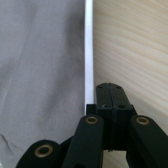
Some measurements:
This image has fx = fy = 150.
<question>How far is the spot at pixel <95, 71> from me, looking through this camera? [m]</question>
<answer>0.184</answer>
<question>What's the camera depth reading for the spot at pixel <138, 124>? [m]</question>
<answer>0.067</answer>
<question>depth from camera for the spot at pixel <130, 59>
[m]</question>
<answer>0.183</answer>
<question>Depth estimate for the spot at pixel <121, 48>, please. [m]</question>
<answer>0.188</answer>
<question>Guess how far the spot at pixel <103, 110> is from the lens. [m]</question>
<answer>0.077</answer>
